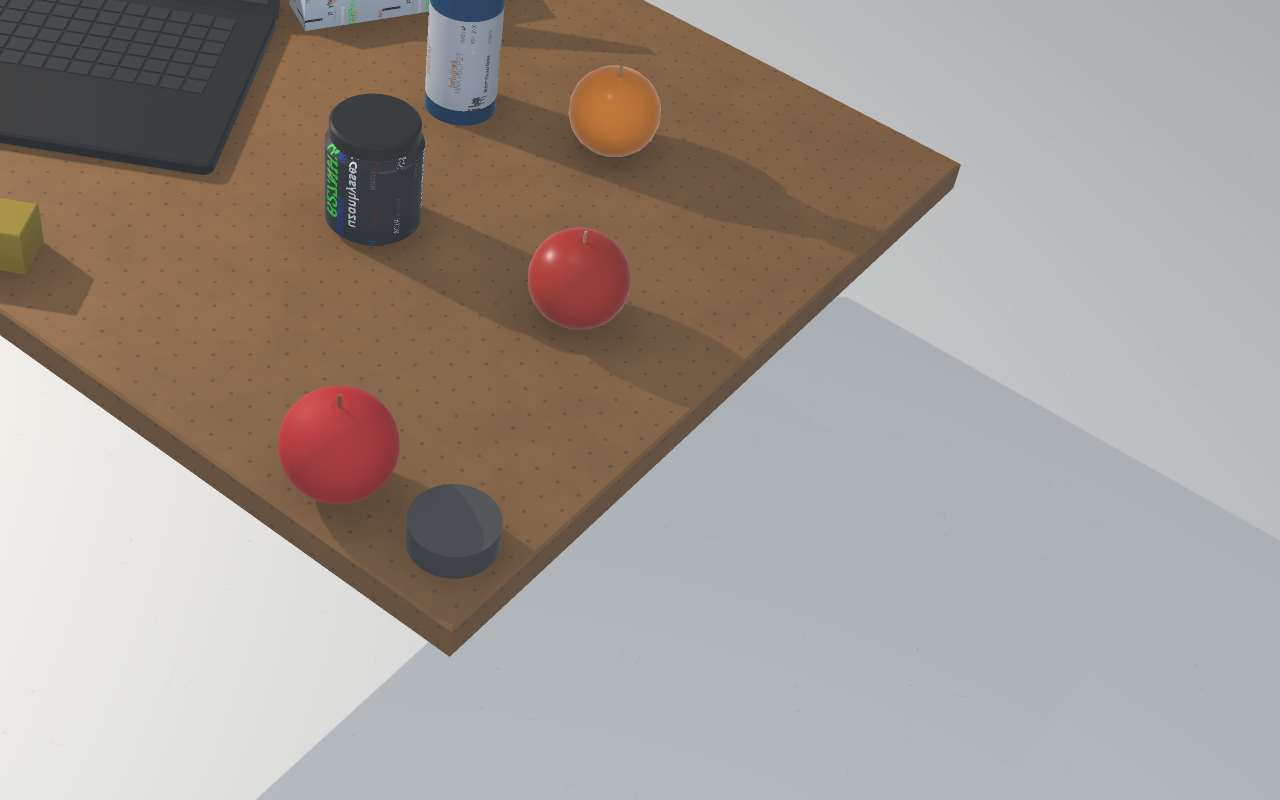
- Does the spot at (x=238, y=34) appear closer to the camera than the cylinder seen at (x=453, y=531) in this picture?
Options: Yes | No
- No
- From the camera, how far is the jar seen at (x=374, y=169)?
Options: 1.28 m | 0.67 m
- 1.28 m
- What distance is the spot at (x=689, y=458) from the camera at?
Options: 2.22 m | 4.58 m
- 2.22 m
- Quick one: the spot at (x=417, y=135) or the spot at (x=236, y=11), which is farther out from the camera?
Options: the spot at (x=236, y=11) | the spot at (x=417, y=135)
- the spot at (x=236, y=11)
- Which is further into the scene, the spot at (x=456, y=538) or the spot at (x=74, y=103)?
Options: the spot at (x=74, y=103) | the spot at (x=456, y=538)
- the spot at (x=74, y=103)
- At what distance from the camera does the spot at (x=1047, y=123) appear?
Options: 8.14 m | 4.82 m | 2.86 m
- 2.86 m
